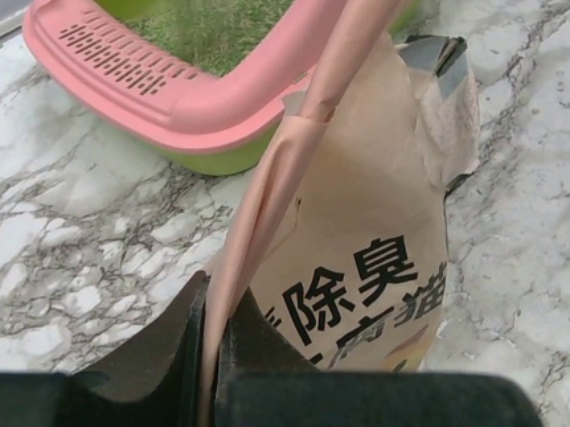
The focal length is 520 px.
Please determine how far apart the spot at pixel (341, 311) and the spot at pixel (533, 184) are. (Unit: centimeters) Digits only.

30

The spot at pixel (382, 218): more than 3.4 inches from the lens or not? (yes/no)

Yes.

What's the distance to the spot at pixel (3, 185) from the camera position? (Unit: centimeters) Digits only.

46

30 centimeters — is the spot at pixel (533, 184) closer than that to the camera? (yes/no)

No.

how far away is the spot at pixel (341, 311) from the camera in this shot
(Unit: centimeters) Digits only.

19

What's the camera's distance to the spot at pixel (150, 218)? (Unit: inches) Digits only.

17

